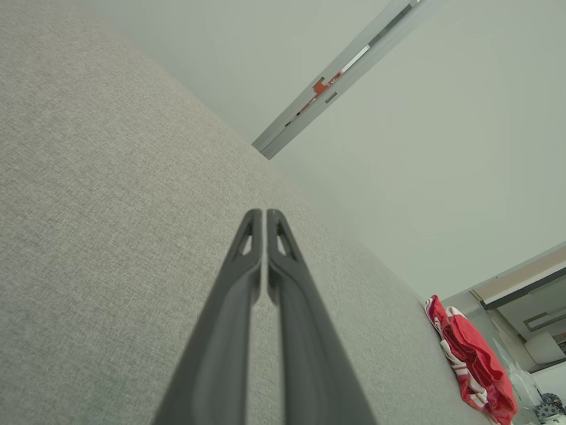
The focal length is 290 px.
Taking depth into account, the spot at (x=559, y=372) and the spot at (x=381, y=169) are 364.2 cm apart.
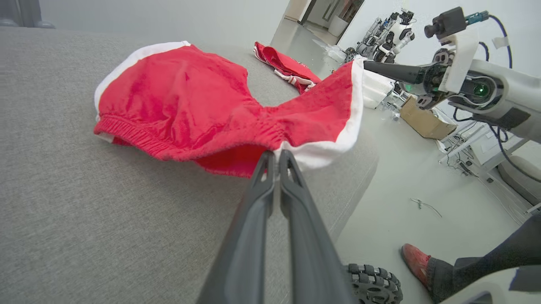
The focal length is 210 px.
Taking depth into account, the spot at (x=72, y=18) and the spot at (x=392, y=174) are 170.6 cm apart.
